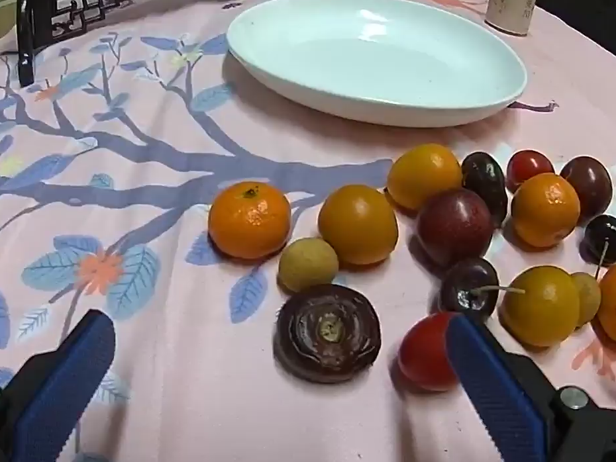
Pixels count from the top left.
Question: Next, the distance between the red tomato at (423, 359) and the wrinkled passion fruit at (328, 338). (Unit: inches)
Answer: 1.4 in

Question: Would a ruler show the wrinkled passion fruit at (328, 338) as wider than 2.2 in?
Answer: no

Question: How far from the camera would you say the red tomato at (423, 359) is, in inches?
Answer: 5.2 in

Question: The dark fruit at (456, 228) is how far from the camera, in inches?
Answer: 6.7 in

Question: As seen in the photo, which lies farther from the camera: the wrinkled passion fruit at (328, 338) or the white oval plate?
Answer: the white oval plate

